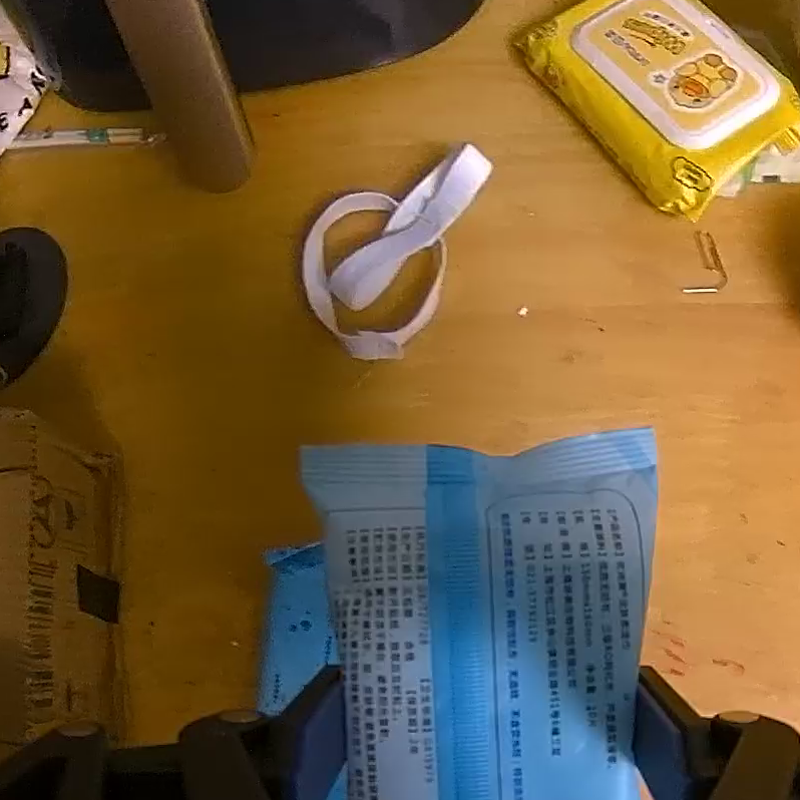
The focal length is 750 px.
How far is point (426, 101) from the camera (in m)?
0.331
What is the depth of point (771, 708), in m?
0.288
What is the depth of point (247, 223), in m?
0.320
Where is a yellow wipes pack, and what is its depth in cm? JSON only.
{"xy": [680, 100], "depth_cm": 28.3}
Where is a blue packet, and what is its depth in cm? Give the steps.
Location: (485, 584)
Edge pixels: (344, 668), (638, 668)
Size in pixels = 638 - 344 = 294 px
Real size ≈ 5.2 cm
Depth = focal length * real size / size in pixels = 750 * 5.2 / 294 = 13.3 cm
